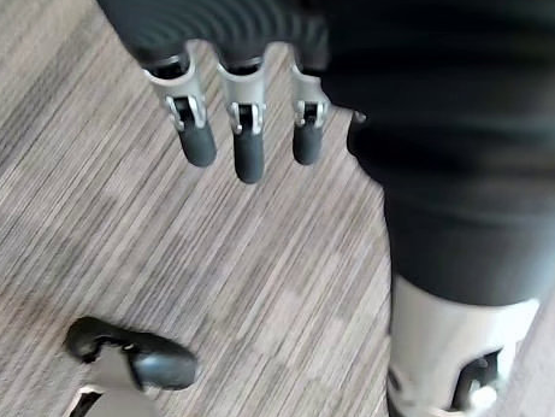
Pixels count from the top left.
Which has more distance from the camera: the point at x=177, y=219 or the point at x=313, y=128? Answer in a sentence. Looking at the point at x=313, y=128 and the point at x=177, y=219, the one further back is the point at x=177, y=219.
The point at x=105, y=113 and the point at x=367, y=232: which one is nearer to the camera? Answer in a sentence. In the depth comparison of the point at x=105, y=113 and the point at x=367, y=232, the closer one is the point at x=105, y=113.
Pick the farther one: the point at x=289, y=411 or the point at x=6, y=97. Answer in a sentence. Between the point at x=289, y=411 and the point at x=6, y=97, the object deeper in the scene is the point at x=289, y=411.
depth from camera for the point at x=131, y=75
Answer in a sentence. The distance from the camera to the point at x=131, y=75 is 23in.
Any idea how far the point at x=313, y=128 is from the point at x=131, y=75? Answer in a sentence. The estimated distance from the point at x=131, y=75 to the point at x=313, y=128 is 20in.
